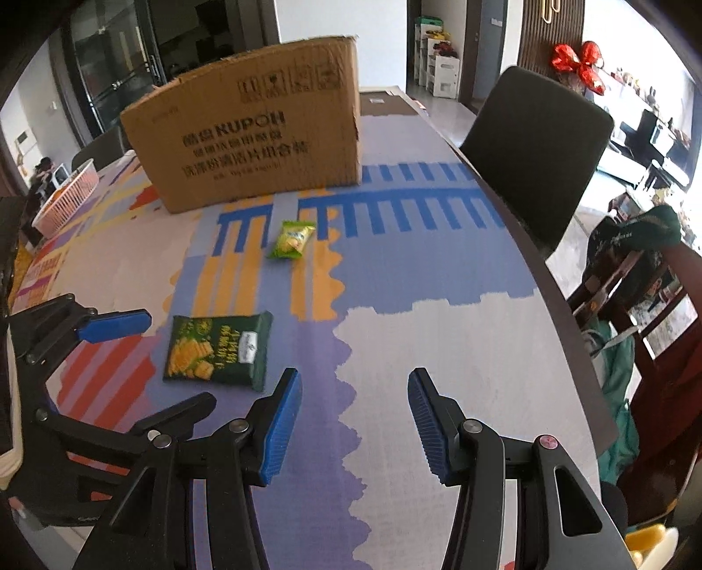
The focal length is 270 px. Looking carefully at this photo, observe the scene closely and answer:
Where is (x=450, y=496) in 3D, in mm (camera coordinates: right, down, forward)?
(53, 108, 115)

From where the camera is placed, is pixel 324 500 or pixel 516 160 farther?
pixel 516 160

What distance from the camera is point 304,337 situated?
17.5 centimetres

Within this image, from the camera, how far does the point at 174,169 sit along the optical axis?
0.208 meters

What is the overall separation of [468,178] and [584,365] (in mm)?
227

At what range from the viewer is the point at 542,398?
0.140 metres

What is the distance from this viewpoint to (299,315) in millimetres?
184

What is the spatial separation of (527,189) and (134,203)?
2.641ft

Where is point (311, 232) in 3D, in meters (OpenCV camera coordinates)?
(-0.036, -0.058, 0.218)

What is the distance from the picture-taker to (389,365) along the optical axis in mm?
162

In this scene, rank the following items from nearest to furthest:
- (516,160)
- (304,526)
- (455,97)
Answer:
(304,526), (516,160), (455,97)

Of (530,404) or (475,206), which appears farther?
(475,206)

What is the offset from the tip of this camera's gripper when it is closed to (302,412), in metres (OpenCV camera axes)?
(-0.032, 0.029, 0.019)

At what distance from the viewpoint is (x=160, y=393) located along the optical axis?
0.503 feet

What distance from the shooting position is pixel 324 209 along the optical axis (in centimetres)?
24.1

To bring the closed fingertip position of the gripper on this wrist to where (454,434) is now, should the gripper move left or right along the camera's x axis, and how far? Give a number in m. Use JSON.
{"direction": "right", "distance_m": 0.030}

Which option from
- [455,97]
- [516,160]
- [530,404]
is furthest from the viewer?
[455,97]

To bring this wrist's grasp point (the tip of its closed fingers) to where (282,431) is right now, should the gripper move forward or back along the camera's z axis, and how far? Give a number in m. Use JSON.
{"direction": "back", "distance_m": 0.044}

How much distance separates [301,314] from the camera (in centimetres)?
18.4

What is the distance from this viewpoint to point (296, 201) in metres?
0.251

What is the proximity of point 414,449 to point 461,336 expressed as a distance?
0.079 meters

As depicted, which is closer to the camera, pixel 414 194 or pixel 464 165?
pixel 414 194

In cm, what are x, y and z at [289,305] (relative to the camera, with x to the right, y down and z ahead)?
(-4.7, 0.3, 18.8)

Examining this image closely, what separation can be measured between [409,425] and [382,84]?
4.884 ft

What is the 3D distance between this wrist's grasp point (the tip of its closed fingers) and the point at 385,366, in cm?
3.7

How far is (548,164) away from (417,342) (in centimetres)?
57.6
